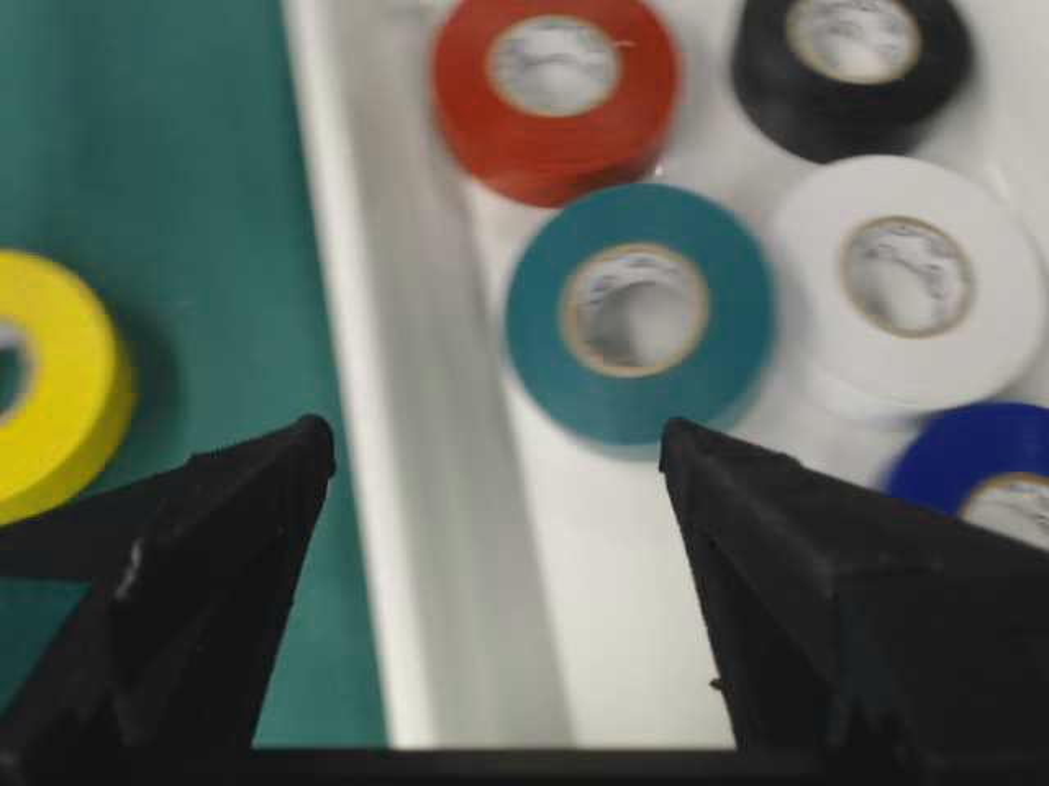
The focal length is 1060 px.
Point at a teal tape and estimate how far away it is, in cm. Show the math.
Position in the image: (617, 410)
Edges: (507, 314), (772, 314)
Apparent size = 772 - 507 = 265 px
Real size ~ 7.0 cm
Distance = focal length * real size / apparent size = 1060 * 7.0 / 265 = 28.0 cm
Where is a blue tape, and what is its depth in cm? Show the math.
Position in the image: (974, 442)
Edges: (951, 411), (980, 482)
Apparent size = sqrt((980 - 951)**2 + (482 - 411)**2) = 77 px
Real size ~ 1.9 cm
Distance = focal length * real size / apparent size = 1060 * 1.9 / 77 = 26.2 cm
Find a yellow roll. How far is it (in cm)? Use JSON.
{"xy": [63, 426], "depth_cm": 27.5}
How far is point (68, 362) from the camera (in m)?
0.281
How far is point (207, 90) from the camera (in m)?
0.335
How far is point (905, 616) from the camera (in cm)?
8.4
